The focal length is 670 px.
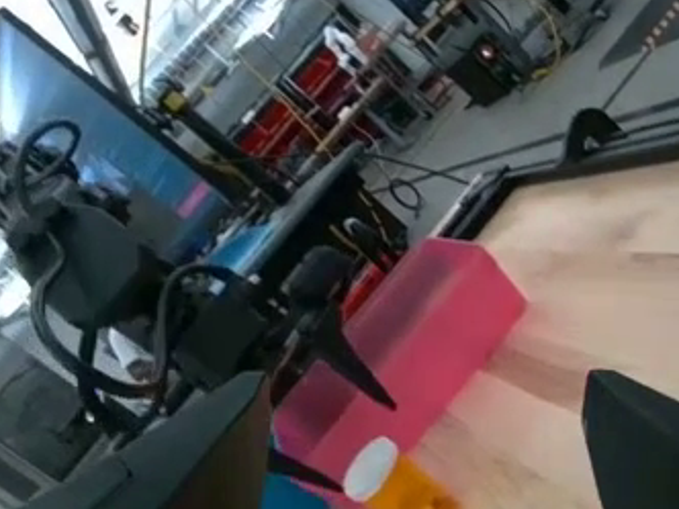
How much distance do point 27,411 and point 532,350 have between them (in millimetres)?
4896

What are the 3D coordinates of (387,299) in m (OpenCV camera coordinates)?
(0.051, 0.048, 0.687)

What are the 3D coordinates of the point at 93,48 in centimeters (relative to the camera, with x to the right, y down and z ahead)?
(-141.7, -118.8, 385.7)

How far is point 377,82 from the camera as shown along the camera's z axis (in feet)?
16.591

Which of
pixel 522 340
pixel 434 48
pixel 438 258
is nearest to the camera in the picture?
pixel 522 340

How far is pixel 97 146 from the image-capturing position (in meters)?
1.168

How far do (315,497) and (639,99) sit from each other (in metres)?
2.752

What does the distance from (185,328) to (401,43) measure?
498.4 cm

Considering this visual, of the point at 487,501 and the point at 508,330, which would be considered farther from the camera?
the point at 508,330

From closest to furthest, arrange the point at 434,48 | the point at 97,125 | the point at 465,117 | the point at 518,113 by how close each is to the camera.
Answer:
1. the point at 97,125
2. the point at 518,113
3. the point at 434,48
4. the point at 465,117

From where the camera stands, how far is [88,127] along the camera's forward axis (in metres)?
1.140

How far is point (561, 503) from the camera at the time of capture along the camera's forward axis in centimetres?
37.2

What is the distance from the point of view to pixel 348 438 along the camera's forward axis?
53.7 centimetres

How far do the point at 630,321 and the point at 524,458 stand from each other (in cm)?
12.0

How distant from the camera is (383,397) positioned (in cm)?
45.4

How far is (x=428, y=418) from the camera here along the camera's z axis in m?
0.555

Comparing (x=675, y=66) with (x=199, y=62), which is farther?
(x=199, y=62)

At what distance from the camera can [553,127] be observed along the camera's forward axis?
3.432 m

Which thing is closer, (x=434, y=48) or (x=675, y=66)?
(x=675, y=66)

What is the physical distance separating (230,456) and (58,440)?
17.078 feet

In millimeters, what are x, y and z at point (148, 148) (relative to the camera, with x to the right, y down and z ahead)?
(-315, -175, 1100)

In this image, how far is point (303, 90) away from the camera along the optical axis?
503.4cm

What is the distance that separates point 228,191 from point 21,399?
13.926 ft
